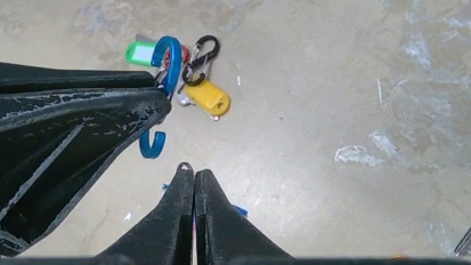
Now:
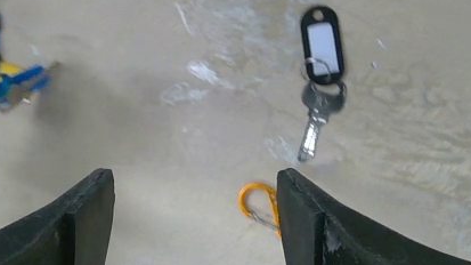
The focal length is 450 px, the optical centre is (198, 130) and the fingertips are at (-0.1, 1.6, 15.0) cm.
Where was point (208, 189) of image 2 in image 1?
[353, 247]
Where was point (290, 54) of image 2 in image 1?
out of view
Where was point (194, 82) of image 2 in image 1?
[372, 149]
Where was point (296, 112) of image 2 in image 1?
[466, 207]
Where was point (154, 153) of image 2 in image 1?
[313, 197]
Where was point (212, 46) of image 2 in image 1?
[400, 124]
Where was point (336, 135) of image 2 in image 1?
out of view
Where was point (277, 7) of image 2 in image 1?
out of view
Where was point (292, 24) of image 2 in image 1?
out of view
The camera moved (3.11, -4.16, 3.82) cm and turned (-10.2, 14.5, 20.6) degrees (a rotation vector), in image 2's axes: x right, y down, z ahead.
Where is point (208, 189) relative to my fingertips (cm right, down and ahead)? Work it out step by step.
Same point in image 1: (353, 247)
Lens distortion: small
Without the rotation = (353, 247) rotated by (10.2, -14.5, -20.6) degrees = (248, 124)
Disparity in y = 124 - 189 = -65 px
Pixels from centre = 124 - 130 = -6 px
Depth = (focal length * move down - pixels from centre * move ahead) / disparity = (450 * (-4.16) - (-6) * 3.82) / (-65) = (-1872 - (-22.92)) / (-65) = -1849.08 / (-65) = 28.4 cm
Right of the camera = (x - centre x) * depth / focal length = (208 - 198) * 28.4 / 450 = 0.6 cm
Down from the camera = (y - centre y) * depth / focal length = (189 - 130) * 28.4 / 450 = 3.7 cm
From the fingertips = (right, down, depth) - fingertips = (0.6, 3.7, 28.4) - (-0.1, 1.6, 15.0) = (0.7, 2.1, 13.4) cm
Is that point where the fingertips would close? no
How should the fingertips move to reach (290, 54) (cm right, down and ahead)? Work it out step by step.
Same point in image 1: out of view, so can't triangulate
Depth by eye: about 27.4 cm
Right of the camera = (x - centre x) * depth / focal length = (290 - 198) * 27.4 / 450 = 5.6 cm
Down from the camera = (y - centre y) * depth / focal length = (54 - 130) * 27.4 / 450 = -4.6 cm
From the fingertips = (right, down, depth) - fingertips = (5.6, -4.6, 27.4) - (-0.1, 1.6, 15.0) = (5.7, -6.2, 12.4) cm
Is that point where the fingertips would close? no
